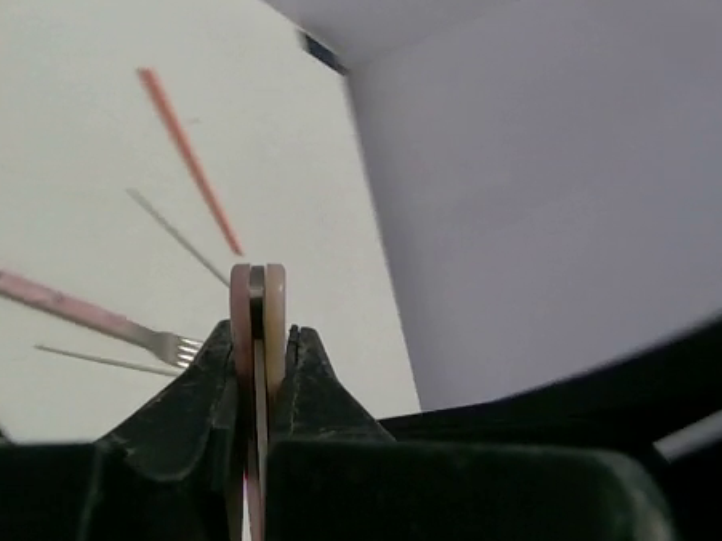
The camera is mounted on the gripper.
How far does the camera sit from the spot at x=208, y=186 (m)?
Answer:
~0.581 m
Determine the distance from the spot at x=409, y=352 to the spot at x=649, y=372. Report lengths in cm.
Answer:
~77.0 cm
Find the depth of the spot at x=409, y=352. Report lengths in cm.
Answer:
~94.6 cm
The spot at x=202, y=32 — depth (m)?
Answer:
~0.639 m
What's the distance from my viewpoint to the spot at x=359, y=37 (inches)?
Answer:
~36.8 in
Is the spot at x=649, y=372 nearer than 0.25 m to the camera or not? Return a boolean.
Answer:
true
